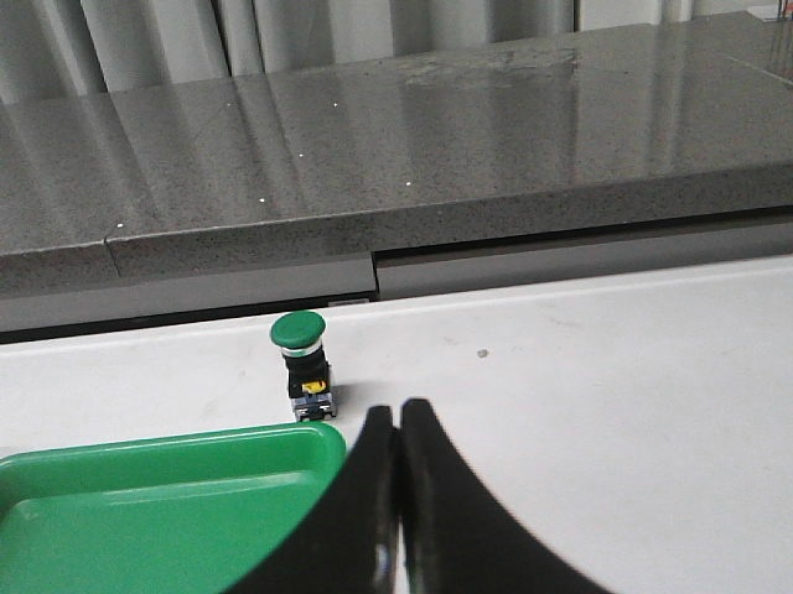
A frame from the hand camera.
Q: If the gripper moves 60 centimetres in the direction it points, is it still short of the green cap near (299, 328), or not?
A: no
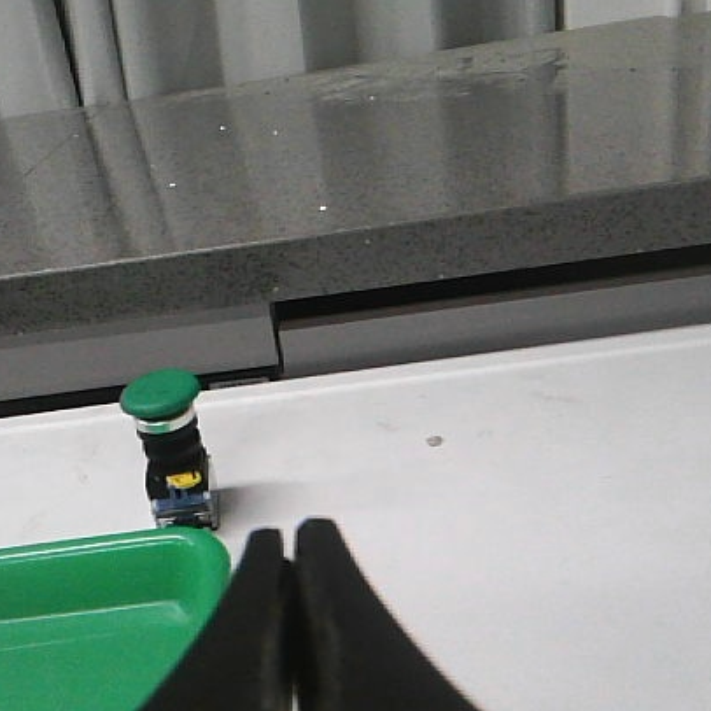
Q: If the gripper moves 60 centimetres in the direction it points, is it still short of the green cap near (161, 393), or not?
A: no
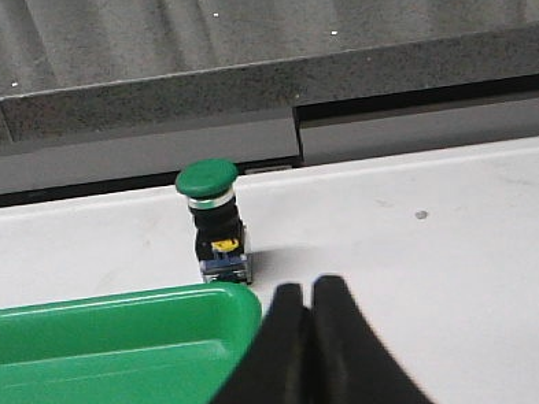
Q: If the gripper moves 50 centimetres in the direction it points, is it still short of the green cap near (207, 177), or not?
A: no
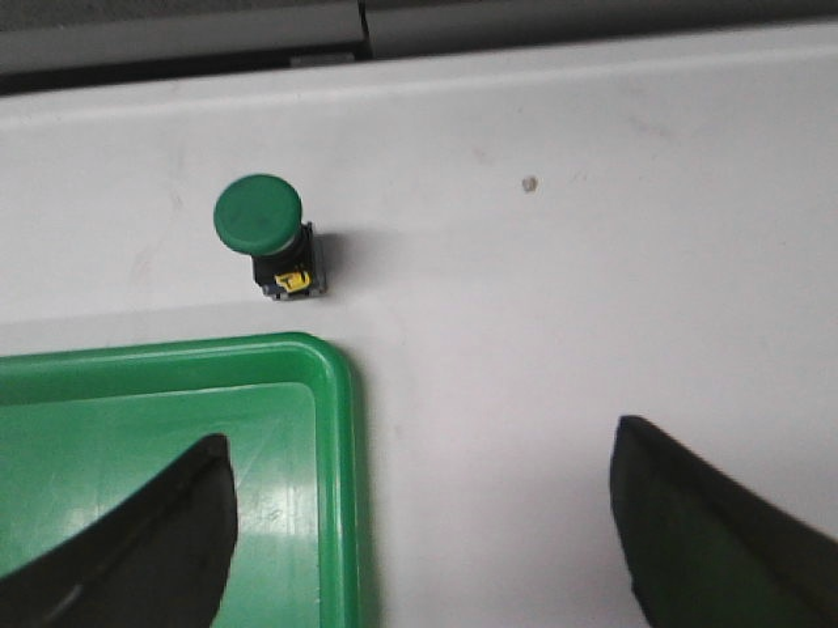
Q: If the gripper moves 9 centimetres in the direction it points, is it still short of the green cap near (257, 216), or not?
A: yes
